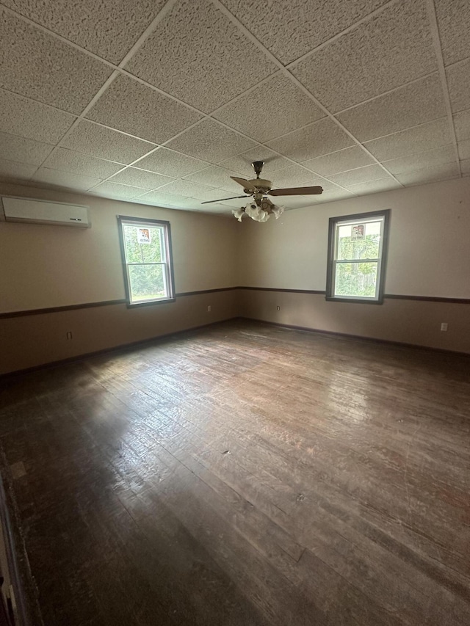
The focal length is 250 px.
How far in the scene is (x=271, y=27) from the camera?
3.81 ft

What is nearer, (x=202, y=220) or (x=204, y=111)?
(x=204, y=111)

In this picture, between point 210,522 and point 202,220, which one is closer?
point 210,522

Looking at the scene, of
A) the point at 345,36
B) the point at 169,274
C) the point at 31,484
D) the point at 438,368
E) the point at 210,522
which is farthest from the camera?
the point at 169,274

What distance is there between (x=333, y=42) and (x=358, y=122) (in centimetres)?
91

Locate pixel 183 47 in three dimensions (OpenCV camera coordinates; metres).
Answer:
(-0.26, -1.33, 1.26)

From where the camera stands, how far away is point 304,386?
9.82ft

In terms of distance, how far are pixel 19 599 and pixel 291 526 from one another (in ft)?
4.25

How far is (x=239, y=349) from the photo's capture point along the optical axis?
14.3 feet

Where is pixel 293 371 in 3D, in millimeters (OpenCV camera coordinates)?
(786, 791, 3395)

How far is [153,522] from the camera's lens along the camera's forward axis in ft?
4.80

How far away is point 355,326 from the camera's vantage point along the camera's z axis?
470cm

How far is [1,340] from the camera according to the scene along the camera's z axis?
3.35m

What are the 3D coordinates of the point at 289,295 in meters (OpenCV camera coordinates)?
(1.21, -0.39, 5.56)

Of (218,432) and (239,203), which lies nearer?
(218,432)

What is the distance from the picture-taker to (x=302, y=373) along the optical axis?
3.34m

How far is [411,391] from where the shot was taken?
9.18ft

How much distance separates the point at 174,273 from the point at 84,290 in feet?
5.53

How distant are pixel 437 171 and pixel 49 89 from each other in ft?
13.4

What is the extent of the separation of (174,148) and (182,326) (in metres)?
3.64

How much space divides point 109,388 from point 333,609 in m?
2.82

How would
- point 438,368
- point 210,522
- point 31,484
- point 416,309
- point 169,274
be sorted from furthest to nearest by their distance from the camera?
1. point 169,274
2. point 416,309
3. point 438,368
4. point 31,484
5. point 210,522

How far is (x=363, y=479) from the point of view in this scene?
1708 mm
